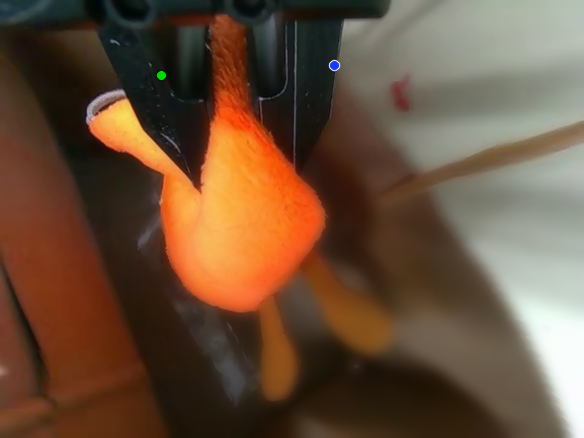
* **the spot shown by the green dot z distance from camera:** 0.061 m
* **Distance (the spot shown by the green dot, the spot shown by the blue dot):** 0.029 m
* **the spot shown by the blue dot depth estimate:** 0.061 m
